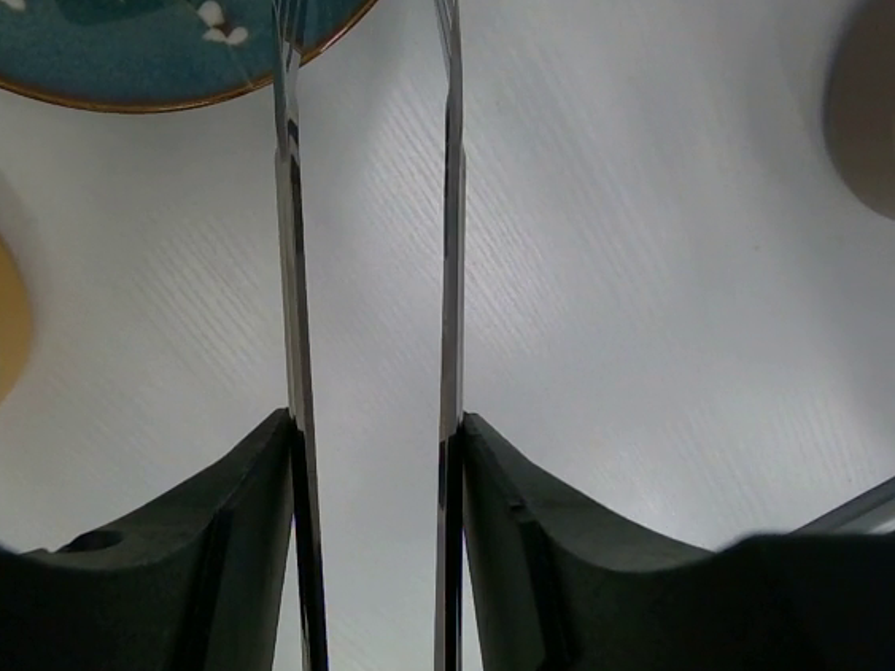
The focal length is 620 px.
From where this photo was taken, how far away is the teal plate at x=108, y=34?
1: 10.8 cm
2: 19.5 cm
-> 2
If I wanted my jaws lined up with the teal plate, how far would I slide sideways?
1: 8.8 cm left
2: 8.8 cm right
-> 1
